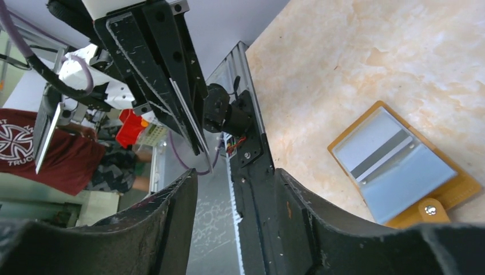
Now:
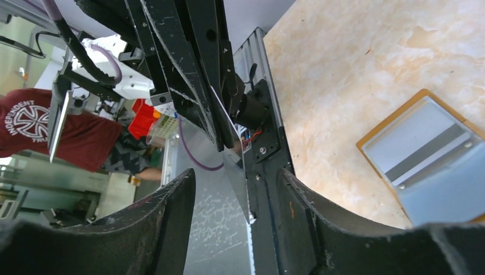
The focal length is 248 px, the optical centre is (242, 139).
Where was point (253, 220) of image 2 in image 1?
[240, 219]
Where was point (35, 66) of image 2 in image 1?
[11, 74]
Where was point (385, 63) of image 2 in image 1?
[350, 78]
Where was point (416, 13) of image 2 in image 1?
[373, 36]
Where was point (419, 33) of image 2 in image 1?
[375, 53]
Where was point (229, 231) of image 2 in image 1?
[218, 231]
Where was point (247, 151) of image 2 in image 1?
[233, 156]
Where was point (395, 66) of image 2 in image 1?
[358, 81]
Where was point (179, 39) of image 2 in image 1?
moved
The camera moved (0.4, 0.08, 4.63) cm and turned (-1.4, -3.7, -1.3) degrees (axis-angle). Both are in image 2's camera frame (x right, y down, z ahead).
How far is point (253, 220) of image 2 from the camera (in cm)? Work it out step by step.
Same point in image 1: (240, 219)
Lens distortion: small
With the camera's turn undone = (240, 219) rotated by (1.4, 3.7, 1.3) degrees = (254, 213)
Parallax in y = 213 - 220 = -7 px, too small to triangulate
Depth ≈ 45.2 cm
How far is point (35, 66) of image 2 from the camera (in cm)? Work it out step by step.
Same point in image 1: (11, 74)
Lens distortion: small
With the camera's turn undone = (11, 74) rotated by (1.4, 3.7, 1.3) degrees = (39, 66)
Parallax in x = 39 - 35 = 4 px, too small to triangulate
Depth ≈ 274.1 cm
